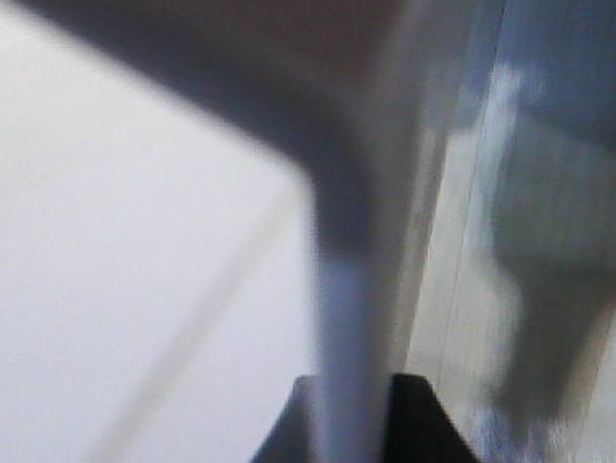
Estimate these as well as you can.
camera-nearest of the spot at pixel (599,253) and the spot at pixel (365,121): the spot at pixel (365,121)
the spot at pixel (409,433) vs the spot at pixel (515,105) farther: the spot at pixel (515,105)
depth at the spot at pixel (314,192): 3.4 inches
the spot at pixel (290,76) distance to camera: 6.4 inches
